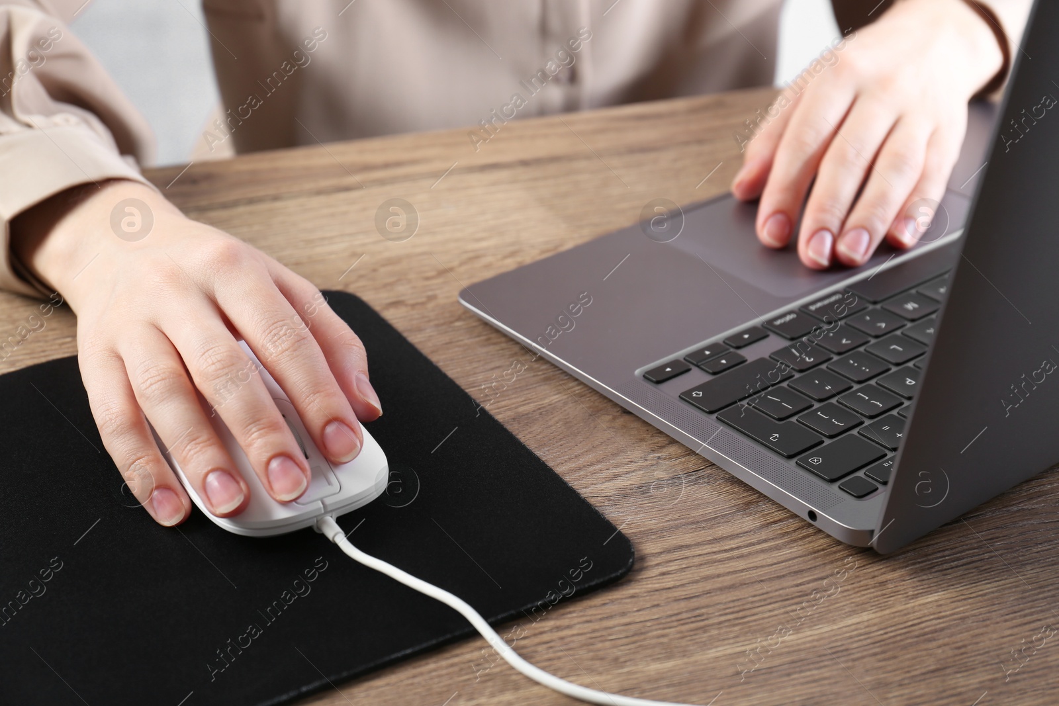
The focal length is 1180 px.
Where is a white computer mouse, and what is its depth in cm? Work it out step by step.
Location: (321, 487)
Opposite edges: (173, 468), (386, 481)
Apparent size = √((386 - 173)² + (481 - 468)²) = 213 px
Real size ≈ 6.9 cm
Depth = focal length × real size / apparent size = 1180 × 6.9 / 213 = 38.2 cm
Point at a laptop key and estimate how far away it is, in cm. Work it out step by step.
Location: (736, 384)
Opposite edges: (686, 401), (788, 367)
Apparent size = √((788 - 686)² + (401 - 367)²) = 108 px
Real size ≈ 4.0 cm
Depth = focal length × real size / apparent size = 1180 × 4.0 / 108 = 43.7 cm
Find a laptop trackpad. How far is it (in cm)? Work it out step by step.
Location: (783, 266)
Opposite edges: (674, 247), (962, 225)
Apparent size = √((962 - 674)² + (247 - 225)²) = 289 px
Real size ≈ 13.2 cm
Depth = focal length × real size / apparent size = 1180 × 13.2 / 289 = 53.9 cm
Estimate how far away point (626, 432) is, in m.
0.43
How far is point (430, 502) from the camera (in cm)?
38.9
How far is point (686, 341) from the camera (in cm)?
46.1
